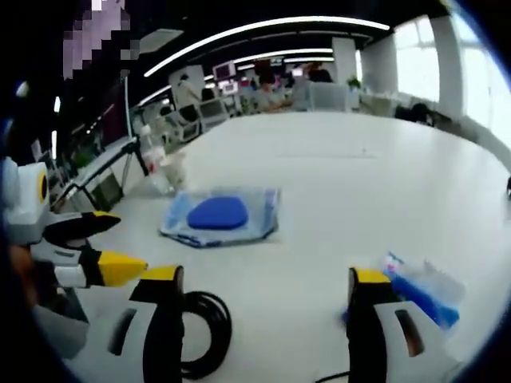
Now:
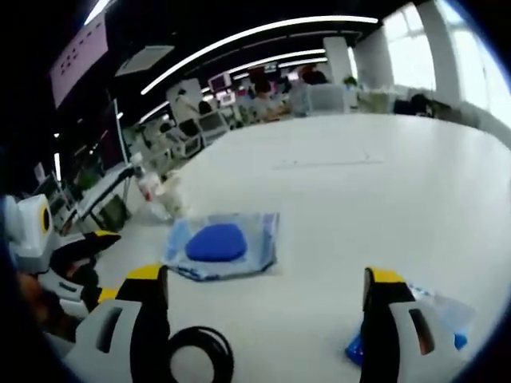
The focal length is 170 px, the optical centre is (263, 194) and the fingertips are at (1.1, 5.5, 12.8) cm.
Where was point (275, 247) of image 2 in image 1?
[276, 217]
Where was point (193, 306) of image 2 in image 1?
[193, 270]
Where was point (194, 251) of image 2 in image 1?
[195, 220]
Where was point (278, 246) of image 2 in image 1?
[279, 217]
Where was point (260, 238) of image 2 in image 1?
[262, 209]
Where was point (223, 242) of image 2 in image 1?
[225, 212]
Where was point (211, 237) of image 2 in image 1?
[214, 208]
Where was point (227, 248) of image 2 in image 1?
[229, 218]
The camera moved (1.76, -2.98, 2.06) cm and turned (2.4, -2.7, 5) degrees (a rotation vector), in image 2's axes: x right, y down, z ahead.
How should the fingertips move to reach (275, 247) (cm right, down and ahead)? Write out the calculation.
In image 1: (276, 217)
Lens distortion: too large to triangulate
Depth by eye: about 20.5 cm
Right of the camera: about 1.5 cm
Down from the camera: about 6.6 cm
From the fingertips = (right, down, depth) - fingertips = (1.5, 6.6, 20.5) - (1.1, 5.5, 12.8) = (0.4, 1.1, 7.7) cm
Between the fingers? no
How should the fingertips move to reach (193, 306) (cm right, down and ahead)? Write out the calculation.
In image 1: (193, 270)
Lens distortion: too large to triangulate
Depth by eye: about 18.2 cm
Right of the camera: about -9.6 cm
Down from the camera: about 15.3 cm
From the fingertips = (right, down, depth) - fingertips = (-9.6, 15.3, 18.2) - (1.1, 5.5, 12.8) = (-10.7, 9.8, 5.4) cm
Between the fingers? no
